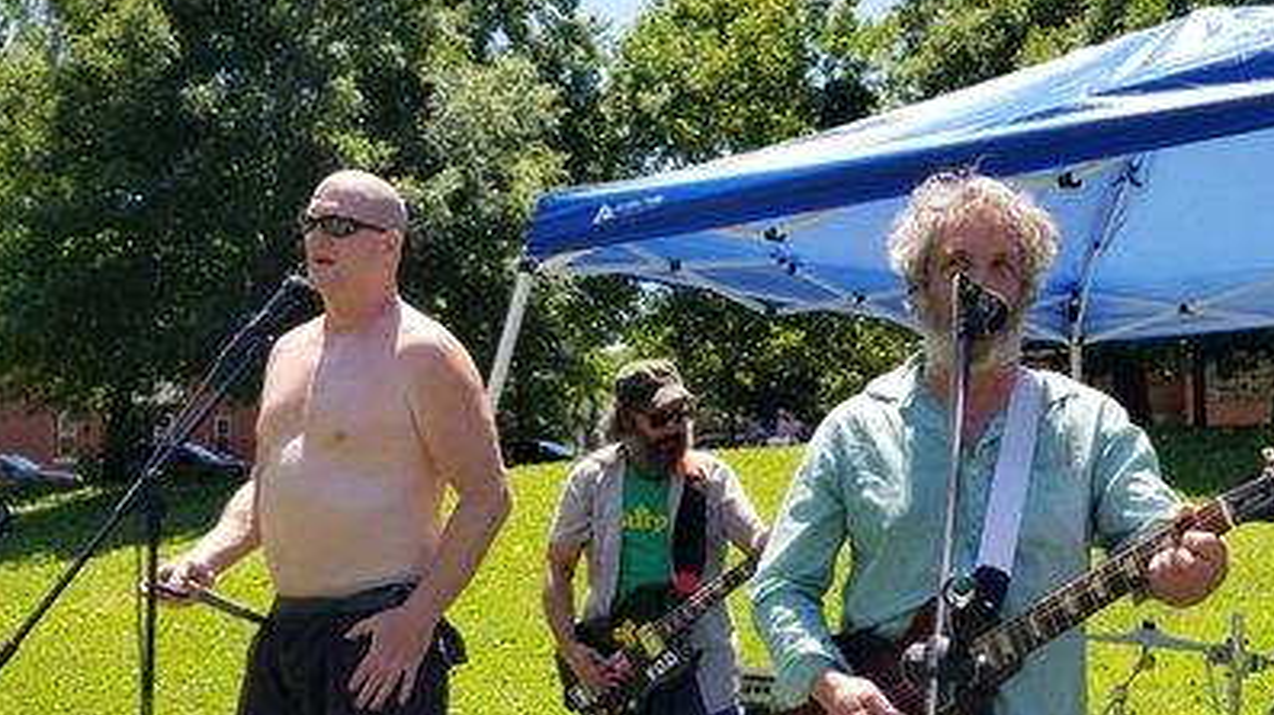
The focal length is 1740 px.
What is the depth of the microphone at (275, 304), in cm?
356.2
